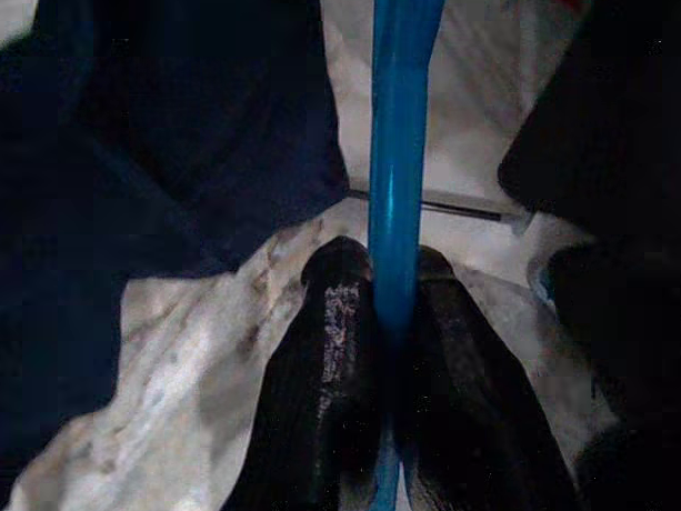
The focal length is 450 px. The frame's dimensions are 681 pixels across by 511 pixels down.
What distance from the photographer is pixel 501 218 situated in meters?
0.841

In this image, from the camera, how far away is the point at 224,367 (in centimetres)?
77.5

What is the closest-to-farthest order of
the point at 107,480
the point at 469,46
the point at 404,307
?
the point at 404,307, the point at 107,480, the point at 469,46

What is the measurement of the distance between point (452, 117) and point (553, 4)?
0.381 metres

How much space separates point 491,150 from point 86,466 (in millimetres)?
911

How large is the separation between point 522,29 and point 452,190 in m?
0.425

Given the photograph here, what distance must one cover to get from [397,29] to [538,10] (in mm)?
1140

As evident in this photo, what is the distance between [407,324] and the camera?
0.070 meters

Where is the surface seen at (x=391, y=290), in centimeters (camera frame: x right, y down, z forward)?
(0.8, 0.5, 7.1)

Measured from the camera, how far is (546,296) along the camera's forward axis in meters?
0.801

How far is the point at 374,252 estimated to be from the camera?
72 mm

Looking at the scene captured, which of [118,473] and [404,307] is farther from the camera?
[118,473]

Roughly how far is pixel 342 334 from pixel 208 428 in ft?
2.518

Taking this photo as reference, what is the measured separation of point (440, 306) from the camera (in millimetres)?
70

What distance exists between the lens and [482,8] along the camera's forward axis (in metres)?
0.990

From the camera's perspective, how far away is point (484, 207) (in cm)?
85.3

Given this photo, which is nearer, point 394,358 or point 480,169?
point 394,358

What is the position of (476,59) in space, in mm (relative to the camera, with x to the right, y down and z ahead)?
(290, -420, 949)

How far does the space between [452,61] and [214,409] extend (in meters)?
0.832

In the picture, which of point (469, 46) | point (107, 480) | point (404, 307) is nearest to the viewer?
point (404, 307)

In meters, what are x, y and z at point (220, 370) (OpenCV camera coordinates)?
(-0.205, 0.197, 0.773)

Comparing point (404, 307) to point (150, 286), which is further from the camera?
point (150, 286)

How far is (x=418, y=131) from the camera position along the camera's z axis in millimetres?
68
